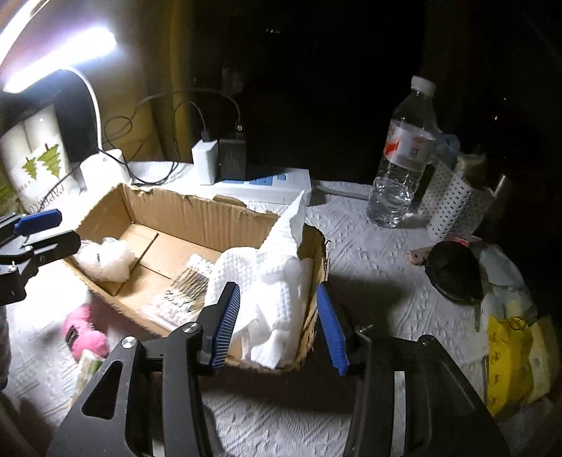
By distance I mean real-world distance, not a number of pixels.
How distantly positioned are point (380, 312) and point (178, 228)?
9.78 inches

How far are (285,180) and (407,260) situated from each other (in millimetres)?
217

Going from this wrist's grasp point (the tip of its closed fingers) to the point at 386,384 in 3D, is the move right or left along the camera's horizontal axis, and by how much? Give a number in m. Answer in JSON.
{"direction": "right", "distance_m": 0.031}

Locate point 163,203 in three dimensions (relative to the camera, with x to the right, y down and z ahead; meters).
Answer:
(-0.131, -0.029, 0.220)

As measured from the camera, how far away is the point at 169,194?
210 millimetres

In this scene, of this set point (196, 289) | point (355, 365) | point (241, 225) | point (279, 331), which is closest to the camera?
point (355, 365)

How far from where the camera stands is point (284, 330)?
13.5 cm

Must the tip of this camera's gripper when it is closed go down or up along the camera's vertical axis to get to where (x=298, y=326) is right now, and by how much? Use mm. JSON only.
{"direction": "down", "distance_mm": 30}

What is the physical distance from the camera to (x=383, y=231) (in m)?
0.298

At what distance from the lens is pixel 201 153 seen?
0.270m

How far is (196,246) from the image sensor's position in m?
0.246

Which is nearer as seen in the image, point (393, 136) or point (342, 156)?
point (393, 136)

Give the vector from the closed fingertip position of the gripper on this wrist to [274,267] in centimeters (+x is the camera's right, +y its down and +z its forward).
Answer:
(-0.4, -0.9, 2.7)

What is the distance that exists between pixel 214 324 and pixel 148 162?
0.422 metres

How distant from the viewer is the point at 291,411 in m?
0.133

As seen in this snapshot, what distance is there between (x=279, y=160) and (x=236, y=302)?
0.317 metres

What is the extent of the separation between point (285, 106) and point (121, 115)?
371 mm

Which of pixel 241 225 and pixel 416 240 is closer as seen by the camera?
pixel 241 225

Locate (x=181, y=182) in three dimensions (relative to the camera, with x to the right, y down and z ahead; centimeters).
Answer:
(-17.1, -8.3, 34.7)

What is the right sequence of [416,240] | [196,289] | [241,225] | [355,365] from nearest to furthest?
[355,365] < [196,289] < [241,225] < [416,240]

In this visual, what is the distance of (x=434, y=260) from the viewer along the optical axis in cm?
21.8

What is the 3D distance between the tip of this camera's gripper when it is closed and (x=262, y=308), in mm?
29

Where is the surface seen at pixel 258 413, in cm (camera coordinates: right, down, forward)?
(-1.6, 15.1, 13.0)

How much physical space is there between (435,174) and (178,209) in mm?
388

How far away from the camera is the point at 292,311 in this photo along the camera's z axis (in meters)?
0.142

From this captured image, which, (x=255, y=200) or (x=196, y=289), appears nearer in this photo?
(x=196, y=289)

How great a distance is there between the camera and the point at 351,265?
25.0 centimetres
